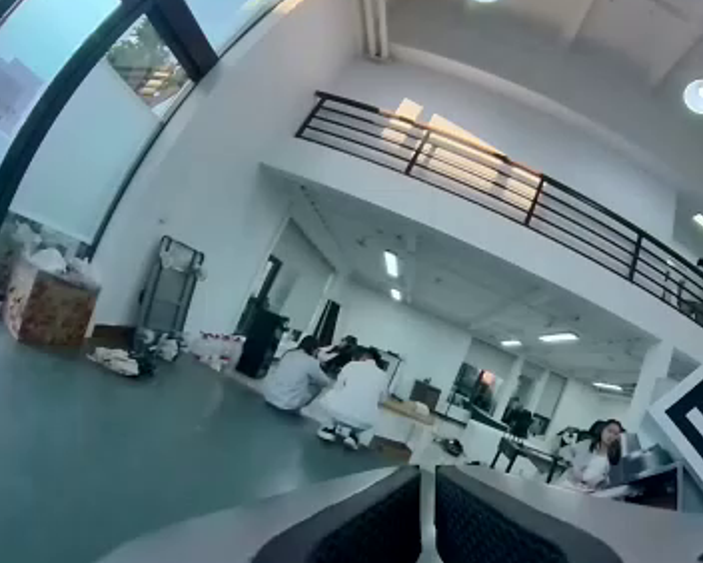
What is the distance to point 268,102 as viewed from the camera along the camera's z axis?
10.951ft

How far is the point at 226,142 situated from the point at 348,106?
5.663ft

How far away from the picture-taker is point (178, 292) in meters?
3.152

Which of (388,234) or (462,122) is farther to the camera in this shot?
(388,234)

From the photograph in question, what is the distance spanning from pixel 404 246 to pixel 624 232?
10.295ft

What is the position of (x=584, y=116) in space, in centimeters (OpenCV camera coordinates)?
(300.2, -240.4, 312.6)

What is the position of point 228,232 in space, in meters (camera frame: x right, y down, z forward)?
(-1.518, -0.612, 3.759)

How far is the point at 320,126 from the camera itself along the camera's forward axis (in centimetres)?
392.3

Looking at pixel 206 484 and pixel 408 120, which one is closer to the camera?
pixel 206 484

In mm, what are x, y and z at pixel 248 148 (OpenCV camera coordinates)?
(-1212, -1523, 3434)

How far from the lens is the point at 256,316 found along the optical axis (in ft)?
15.957

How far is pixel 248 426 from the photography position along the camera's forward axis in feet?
7.362

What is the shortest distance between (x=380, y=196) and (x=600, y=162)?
310.4cm

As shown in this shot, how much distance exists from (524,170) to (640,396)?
3198mm

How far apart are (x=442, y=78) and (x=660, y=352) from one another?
4.723 m

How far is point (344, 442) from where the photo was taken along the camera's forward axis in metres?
2.563

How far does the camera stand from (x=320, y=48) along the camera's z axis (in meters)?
3.546

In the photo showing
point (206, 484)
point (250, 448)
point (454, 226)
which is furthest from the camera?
point (454, 226)

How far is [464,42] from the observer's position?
3.553 m

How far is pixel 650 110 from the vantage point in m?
2.770

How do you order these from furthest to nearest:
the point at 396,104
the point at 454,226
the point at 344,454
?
the point at 396,104 → the point at 454,226 → the point at 344,454

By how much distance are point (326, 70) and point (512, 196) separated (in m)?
3.046

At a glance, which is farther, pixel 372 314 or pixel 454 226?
pixel 372 314
